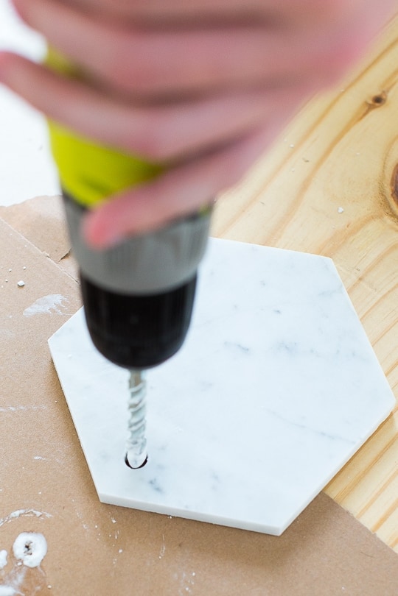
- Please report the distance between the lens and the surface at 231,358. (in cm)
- 63.0 cm
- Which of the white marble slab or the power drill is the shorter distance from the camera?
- the power drill
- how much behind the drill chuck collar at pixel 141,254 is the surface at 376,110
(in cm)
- 41.5 cm
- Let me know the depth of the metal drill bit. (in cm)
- 54.6 cm
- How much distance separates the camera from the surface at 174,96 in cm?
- 33.4 cm
